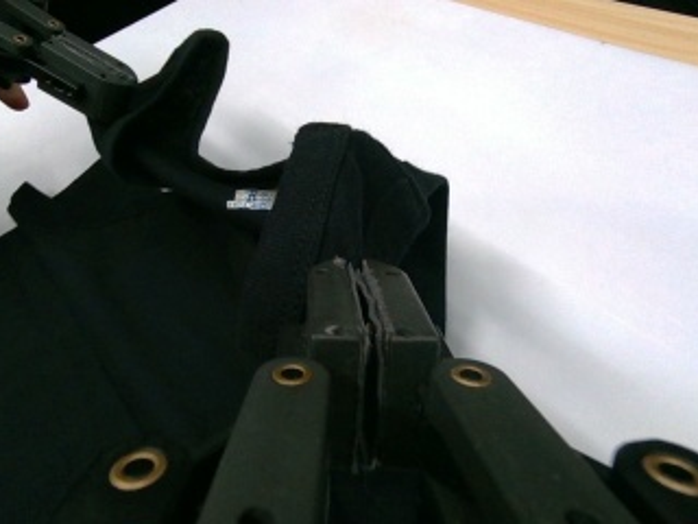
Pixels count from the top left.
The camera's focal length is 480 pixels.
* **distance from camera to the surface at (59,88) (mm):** 203
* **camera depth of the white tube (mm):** white tube not visible
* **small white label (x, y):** (251,199)
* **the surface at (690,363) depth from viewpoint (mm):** 203
